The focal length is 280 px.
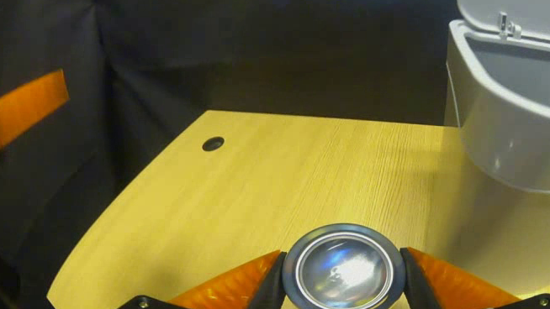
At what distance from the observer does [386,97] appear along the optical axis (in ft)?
1.522

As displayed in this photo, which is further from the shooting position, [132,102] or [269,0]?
[132,102]

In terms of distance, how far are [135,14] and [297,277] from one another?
70.2 centimetres

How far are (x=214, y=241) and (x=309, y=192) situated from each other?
177mm

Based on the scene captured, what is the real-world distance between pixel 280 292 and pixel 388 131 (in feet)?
1.492

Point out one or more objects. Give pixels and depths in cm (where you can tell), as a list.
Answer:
- wooden desktop (239,182): 48.7 cm
- grey desktop bin (542,224)
- pop can (345,280): 11.0 cm

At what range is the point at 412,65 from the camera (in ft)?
1.272

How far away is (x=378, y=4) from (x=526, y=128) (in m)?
0.367

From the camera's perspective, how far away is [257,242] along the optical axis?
37.6cm

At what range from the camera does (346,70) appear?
45.4cm

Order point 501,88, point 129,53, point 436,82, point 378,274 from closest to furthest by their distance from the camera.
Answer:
1. point 501,88
2. point 378,274
3. point 436,82
4. point 129,53

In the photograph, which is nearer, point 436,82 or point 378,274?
point 378,274

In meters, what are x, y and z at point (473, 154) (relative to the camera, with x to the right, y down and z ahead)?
(0.099, 0.002, 0.110)

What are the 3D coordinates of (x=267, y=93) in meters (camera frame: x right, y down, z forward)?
(-0.021, -0.151, 0.584)

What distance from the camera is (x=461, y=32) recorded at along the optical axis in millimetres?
166

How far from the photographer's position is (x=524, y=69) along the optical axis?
0.168 meters

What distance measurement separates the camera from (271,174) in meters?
0.482

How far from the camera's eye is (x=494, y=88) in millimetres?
83
